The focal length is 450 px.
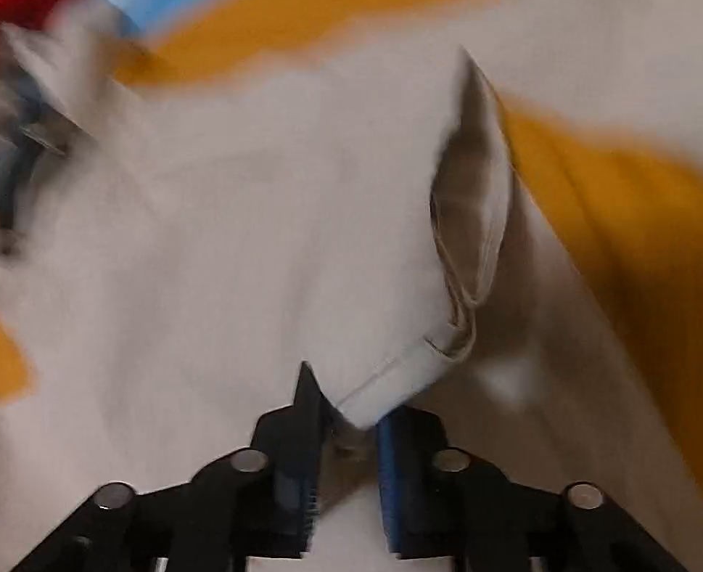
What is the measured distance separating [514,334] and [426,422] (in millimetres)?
50

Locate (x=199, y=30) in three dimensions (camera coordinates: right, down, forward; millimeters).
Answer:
(-95, -159, 234)

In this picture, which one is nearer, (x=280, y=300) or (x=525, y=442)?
(x=525, y=442)

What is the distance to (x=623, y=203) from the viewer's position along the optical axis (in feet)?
0.389

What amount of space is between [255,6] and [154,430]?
0.236 meters

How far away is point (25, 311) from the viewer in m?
0.246

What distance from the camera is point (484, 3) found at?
0.159m

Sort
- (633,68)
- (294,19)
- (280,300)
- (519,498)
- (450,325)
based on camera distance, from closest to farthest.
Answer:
(519,498)
(450,325)
(633,68)
(280,300)
(294,19)

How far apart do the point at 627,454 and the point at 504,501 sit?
0.068 meters

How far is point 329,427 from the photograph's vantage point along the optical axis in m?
0.106

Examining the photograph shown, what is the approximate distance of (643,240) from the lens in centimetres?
11.4

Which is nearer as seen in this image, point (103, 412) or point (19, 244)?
point (103, 412)

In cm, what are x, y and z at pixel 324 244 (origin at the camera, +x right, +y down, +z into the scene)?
(-1.0, -1.5, 16.6)

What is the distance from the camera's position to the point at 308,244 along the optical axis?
17.3cm

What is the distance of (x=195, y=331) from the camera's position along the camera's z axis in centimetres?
19.0

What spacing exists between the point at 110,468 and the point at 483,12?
0.917 ft

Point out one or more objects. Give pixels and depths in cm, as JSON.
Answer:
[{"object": "beige sleeve cuff", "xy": [458, 229], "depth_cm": 13.4}]

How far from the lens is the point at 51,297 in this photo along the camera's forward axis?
0.237m
